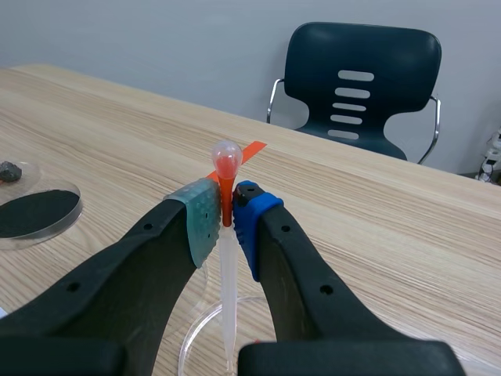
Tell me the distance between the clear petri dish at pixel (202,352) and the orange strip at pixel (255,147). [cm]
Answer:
About 27.9 cm.
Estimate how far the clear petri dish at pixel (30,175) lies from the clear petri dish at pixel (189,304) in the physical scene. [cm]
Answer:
About 26.5 cm.
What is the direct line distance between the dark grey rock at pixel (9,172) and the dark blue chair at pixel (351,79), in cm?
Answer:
About 91.7 cm.
